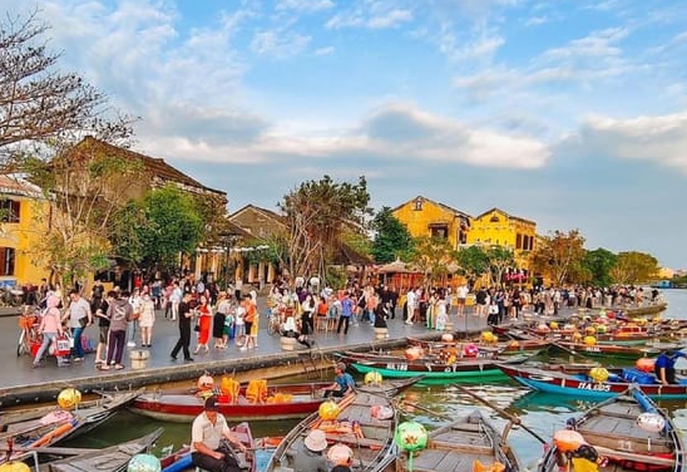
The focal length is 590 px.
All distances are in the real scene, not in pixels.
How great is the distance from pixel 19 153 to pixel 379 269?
25.9m

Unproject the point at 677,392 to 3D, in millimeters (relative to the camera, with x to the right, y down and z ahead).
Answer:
(9026, 4320, 17883)

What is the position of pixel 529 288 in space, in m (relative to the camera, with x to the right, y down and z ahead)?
(15.55, 4.50, 53.61)

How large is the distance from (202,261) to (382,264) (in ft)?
50.7

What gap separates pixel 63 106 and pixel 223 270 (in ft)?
70.4

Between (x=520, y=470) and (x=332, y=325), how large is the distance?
658 inches

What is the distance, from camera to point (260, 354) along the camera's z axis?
16969 millimetres

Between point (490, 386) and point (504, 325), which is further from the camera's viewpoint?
point (504, 325)

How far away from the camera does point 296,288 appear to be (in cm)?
2775

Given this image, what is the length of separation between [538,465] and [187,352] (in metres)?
8.78

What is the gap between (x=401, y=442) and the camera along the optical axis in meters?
8.06

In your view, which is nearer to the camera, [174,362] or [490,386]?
[174,362]

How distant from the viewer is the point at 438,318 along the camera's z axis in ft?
90.2

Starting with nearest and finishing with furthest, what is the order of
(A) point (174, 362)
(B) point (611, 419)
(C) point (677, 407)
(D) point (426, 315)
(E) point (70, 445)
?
1. (E) point (70, 445)
2. (B) point (611, 419)
3. (A) point (174, 362)
4. (C) point (677, 407)
5. (D) point (426, 315)

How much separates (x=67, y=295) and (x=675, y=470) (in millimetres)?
18238

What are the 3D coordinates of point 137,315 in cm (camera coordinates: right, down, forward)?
(-566, 219, 1537)

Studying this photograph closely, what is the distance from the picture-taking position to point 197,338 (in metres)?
18.9

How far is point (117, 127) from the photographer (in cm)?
2241

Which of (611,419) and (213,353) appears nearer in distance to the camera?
(611,419)

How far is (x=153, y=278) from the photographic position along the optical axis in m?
30.9

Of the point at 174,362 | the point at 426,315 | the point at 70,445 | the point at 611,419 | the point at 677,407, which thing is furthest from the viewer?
the point at 426,315

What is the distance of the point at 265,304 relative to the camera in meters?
31.8

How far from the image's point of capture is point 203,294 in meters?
18.4
